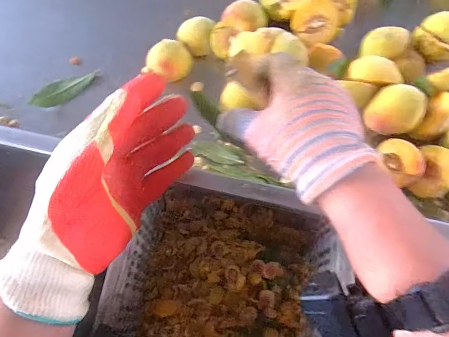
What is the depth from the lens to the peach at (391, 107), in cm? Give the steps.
Edge pixels: (363, 110), (426, 110)
Actual span across the line of sight ≈ 7.3 cm
Span in pixels = 426 − 363 = 63 px
Focal length ≈ 350 px
Distance from the camera = focal length × actual span / span in pixels = 350 × 7.3 / 63 = 40.6 cm
